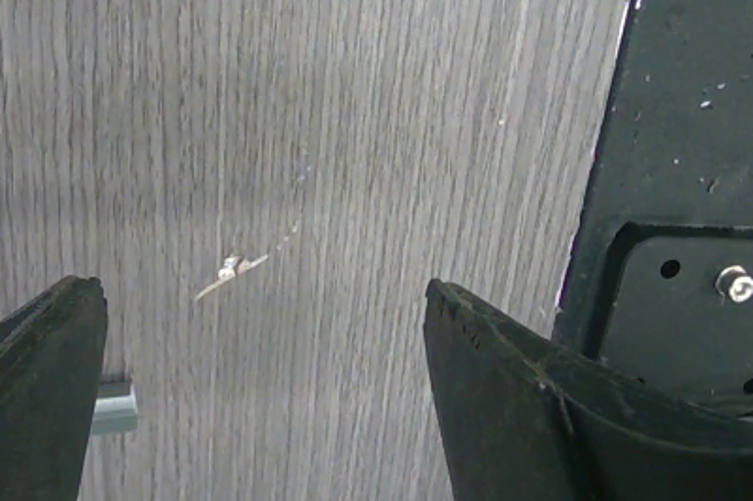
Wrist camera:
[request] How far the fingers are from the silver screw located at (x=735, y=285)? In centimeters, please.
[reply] I estimate 16cm.
